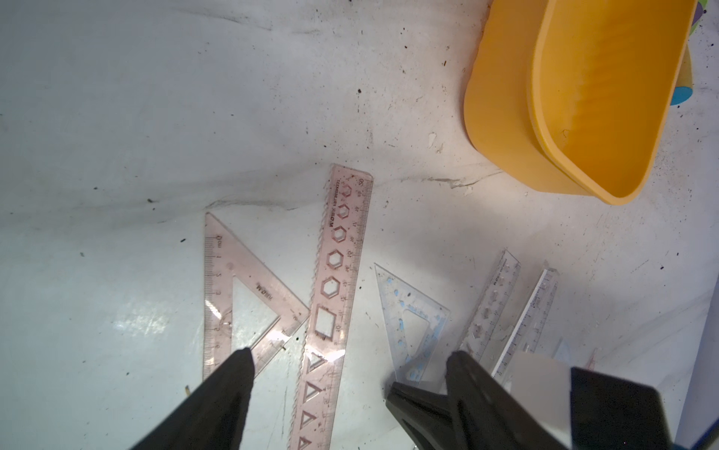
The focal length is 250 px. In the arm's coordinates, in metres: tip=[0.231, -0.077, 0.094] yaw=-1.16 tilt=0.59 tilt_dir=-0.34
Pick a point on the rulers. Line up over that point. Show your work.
Rulers: pixel (337, 273)
Where the gripper would land: (305, 297)
Gap right in the picture ≈ 0.023 m
Gap up in the picture ≈ 0.014 m
Picture right, in the arm's axes = (cos(yaw), sin(yaw)) = (cos(-1.16), sin(-1.16)) = (0.399, -0.917)
Picture up, in the arm's axes = (-sin(yaw), cos(yaw)) = (0.917, 0.399)
Move = gap right × picture right + gap up × picture up = 0.023 × (0.399, -0.917) + 0.014 × (0.917, 0.399) = (0.022, -0.016) m
New position = tip + move = (0.231, -0.077) + (0.022, -0.016) = (0.253, -0.093) m
Length of the move = √(0.022² + (-0.016)²) = 0.027 m
Already lined up (within 0.02 m)? 0.027 ≥ 0.02, so no
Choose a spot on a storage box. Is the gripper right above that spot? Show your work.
Storage box: pixel (498, 116)
Where the gripper would land: (305, 297)
Gap right in the picture ≈ 0.123 m
Gap up in the picture ≈ 0.113 m
Picture right, in the arm's axes = (cos(yaw), sin(yaw)) = (cos(-1.16), sin(-1.16)) = (0.399, -0.917)
Picture up, in the arm's axes = (-sin(yaw), cos(yaw)) = (0.917, 0.399)
Move = gap right × picture right + gap up × picture up = 0.123 × (0.399, -0.917) + 0.113 × (0.917, 0.399) = (0.153, -0.068) m
New position = tip + move = (0.231, -0.077) + (0.153, -0.068) = (0.384, -0.145) m
Length of the move = √(0.153² + (-0.068)²) = 0.167 m
Lined up (within 0.02 m)? 0.167 ≥ 0.02, so no
